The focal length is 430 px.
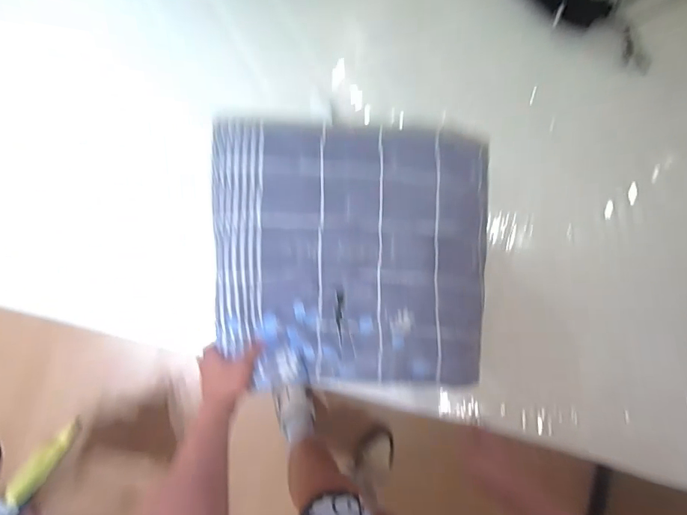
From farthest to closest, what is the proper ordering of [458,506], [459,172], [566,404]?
[458,506]
[566,404]
[459,172]

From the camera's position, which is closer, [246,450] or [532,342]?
[532,342]

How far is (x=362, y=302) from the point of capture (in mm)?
681

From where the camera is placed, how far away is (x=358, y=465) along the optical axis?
4.115 ft

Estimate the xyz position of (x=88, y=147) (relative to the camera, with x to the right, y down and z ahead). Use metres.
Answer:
(-0.630, -0.273, 1.066)

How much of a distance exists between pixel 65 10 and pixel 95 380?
0.960m

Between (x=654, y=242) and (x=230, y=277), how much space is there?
90.3cm

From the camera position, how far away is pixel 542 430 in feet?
2.729

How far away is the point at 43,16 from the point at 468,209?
3.323ft

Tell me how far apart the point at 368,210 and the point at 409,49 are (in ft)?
1.381

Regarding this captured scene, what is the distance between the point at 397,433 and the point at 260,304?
91.4cm

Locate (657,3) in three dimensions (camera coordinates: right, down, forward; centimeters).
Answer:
(64.7, -52.3, 88.9)

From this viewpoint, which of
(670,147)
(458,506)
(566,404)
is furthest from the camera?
(458,506)

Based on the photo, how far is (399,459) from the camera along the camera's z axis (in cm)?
136.1

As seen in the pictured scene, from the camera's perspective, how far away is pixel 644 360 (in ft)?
3.021

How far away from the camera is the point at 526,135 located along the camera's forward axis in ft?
3.038

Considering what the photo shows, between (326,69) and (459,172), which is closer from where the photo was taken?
(459,172)

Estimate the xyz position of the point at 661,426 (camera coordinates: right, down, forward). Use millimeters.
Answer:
(668, 354, 905)

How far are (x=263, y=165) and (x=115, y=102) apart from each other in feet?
2.256

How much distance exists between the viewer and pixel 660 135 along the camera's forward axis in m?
0.988

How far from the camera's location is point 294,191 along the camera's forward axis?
67.5cm

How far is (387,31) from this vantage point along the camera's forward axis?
88.7cm

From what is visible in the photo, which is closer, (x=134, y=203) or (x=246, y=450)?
(x=134, y=203)
